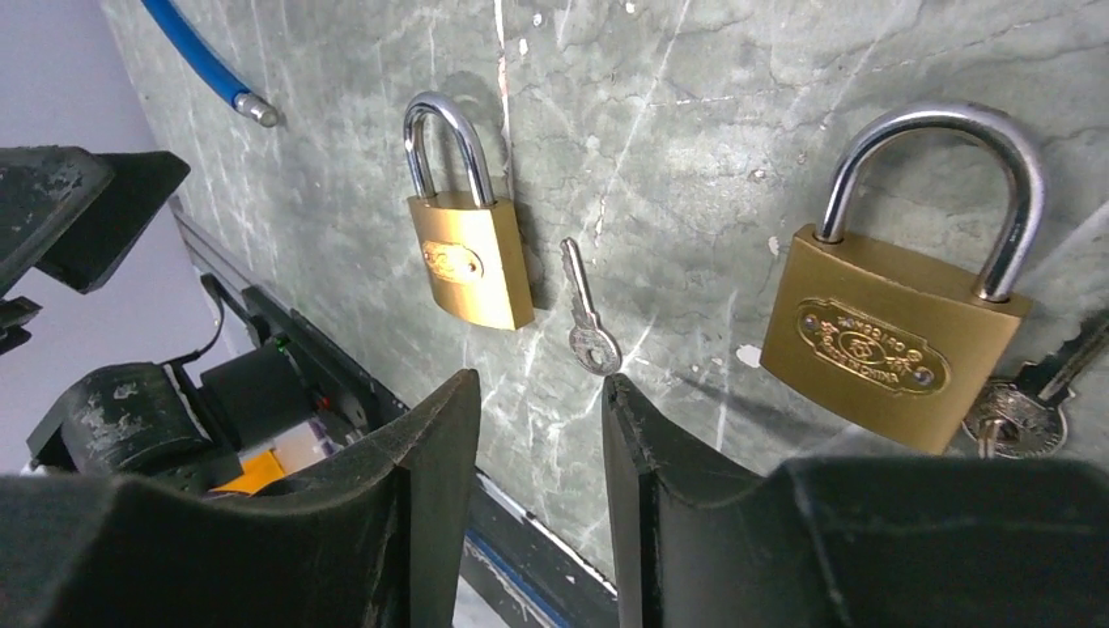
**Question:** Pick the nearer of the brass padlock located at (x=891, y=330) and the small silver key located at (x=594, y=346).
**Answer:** The brass padlock.

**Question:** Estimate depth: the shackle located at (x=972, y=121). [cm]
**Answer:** 8.0 cm.

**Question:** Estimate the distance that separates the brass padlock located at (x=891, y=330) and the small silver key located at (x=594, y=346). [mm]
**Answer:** 92 mm.

